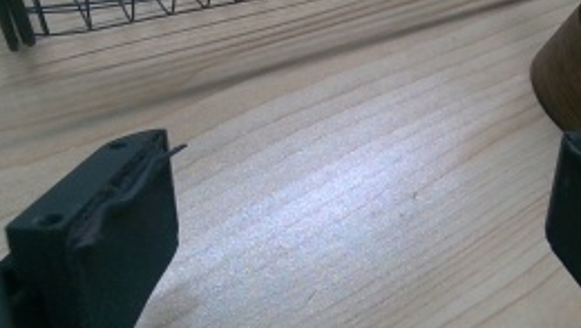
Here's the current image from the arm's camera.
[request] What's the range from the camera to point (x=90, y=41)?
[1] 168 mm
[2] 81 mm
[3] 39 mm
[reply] [1] 168 mm
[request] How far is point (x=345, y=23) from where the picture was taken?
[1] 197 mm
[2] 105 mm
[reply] [1] 197 mm
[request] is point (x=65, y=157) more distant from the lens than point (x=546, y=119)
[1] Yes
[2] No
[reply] [2] No
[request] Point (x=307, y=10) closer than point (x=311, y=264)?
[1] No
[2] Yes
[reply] [1] No
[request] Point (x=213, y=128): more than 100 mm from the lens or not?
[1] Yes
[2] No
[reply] [1] Yes
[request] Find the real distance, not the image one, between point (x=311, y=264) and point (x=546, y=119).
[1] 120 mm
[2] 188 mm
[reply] [1] 120 mm
